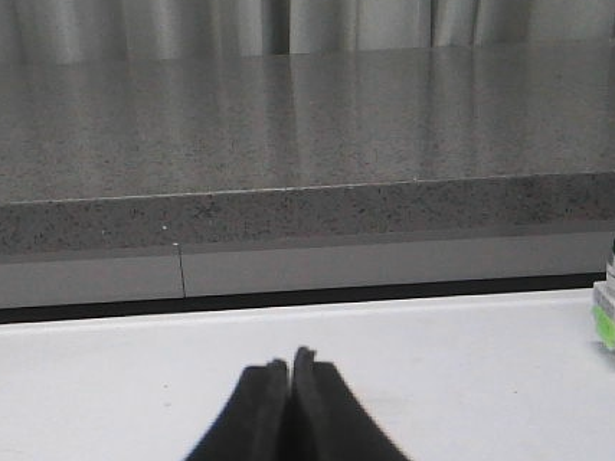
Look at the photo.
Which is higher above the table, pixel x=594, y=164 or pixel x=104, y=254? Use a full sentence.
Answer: The one that's higher is pixel x=594, y=164.
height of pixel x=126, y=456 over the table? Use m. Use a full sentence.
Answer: Relative to the table, the height of pixel x=126, y=456 is 0.000 metres.
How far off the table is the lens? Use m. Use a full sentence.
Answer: The lens's height over the table is 0.263 metres.
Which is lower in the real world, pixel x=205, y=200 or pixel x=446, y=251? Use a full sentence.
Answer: Of pixel x=205, y=200 and pixel x=446, y=251, pixel x=446, y=251 is lower.
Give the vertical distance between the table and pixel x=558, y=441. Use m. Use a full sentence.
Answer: Measured up from the table, pixel x=558, y=441 is at 0.000 metres.
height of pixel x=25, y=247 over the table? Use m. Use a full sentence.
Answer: Relative to the table, the height of pixel x=25, y=247 is 0.062 metres.
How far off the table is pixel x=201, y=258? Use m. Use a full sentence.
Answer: Relative to the table, the height of pixel x=201, y=258 is 0.041 metres.
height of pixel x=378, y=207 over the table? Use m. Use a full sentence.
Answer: Measured up from the table, pixel x=378, y=207 is at 0.077 metres.
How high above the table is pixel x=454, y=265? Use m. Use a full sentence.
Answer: Relative to the table, the height of pixel x=454, y=265 is 0.022 metres.
